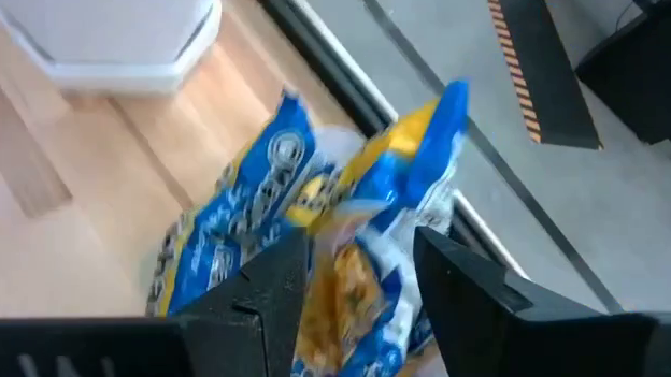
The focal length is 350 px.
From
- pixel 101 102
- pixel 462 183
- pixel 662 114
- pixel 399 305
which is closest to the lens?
pixel 399 305

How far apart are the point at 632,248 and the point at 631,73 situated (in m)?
0.946

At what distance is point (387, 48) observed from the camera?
5.166ft

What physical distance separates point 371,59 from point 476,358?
5.136 ft

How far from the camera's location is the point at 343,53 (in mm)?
284

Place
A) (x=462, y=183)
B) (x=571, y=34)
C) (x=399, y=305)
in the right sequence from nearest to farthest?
(x=399, y=305), (x=462, y=183), (x=571, y=34)

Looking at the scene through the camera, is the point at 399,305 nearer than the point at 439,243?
No

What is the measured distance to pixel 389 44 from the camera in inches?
62.68

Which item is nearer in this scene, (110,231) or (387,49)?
(110,231)

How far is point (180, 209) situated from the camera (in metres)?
0.199

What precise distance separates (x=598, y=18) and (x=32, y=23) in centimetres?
317.4

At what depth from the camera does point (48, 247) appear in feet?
0.567

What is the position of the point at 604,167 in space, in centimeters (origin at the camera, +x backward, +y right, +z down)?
(-185.0, 145.5, -11.6)

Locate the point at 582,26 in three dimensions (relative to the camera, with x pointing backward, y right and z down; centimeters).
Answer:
(-229.7, 165.2, -108.7)

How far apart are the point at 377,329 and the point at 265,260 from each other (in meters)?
0.051

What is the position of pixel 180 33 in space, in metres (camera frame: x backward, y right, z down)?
(-0.205, -0.091, -0.091)

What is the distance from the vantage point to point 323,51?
27.9cm

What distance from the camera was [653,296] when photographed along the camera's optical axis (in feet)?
5.316

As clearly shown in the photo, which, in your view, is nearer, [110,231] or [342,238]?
[342,238]

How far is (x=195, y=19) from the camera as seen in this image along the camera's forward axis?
21.1 centimetres

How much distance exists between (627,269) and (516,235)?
0.682m

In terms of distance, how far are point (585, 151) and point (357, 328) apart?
2189 millimetres

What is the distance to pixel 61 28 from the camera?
6.84 inches
